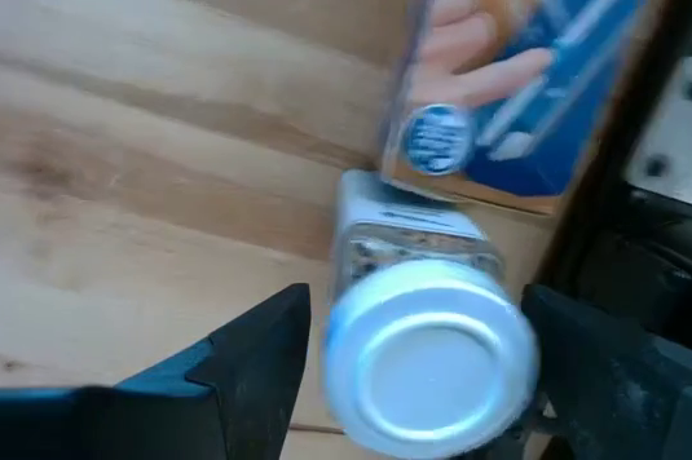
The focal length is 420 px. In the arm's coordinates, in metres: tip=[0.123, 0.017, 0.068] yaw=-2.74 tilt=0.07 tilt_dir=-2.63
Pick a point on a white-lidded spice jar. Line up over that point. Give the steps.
White-lidded spice jar: at (423, 318)
Spot straight below the gripper: (419, 299)
Gap right in the picture ≈ -0.003 m
Gap up in the picture ≈ 0.009 m, ignoring height (the point only appears below the landing spot because of the viewpoint)
Picture right, in the arm's axes = (cos(yaw), sin(yaw)) = (cos(-2.74), sin(-2.74)) = (-0.920, -0.391)
Picture up, in the arm's axes = (-sin(yaw), cos(yaw)) = (0.391, -0.920)
Move = gap right · picture right + gap up · picture up = -0.003 · (-0.920, -0.391) + 0.009 · (0.391, -0.920) = (0.006, -0.007) m
Target = tip + move = (0.123, 0.017) + (0.006, -0.007) = (0.129, 0.010) m
Length of the move = √(0.006² + (-0.007)²) = 0.009 m
Lined up to begin with (within 0.02 m)? 0.009 < 0.02, so yes
